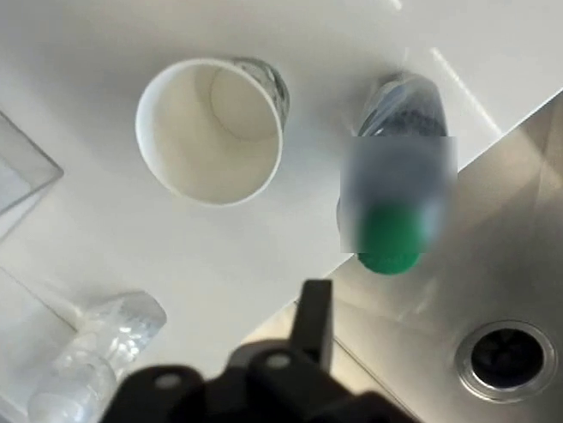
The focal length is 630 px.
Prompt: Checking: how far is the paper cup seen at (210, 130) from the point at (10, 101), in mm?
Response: 166

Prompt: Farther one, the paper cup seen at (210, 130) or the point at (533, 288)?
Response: point at (533, 288)

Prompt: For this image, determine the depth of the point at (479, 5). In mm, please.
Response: 433

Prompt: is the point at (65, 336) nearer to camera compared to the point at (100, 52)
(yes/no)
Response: No.

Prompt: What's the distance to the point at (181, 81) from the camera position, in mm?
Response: 413

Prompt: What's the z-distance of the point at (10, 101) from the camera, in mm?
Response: 527

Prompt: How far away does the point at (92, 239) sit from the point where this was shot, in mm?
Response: 559

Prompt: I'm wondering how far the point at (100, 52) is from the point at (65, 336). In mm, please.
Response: 252

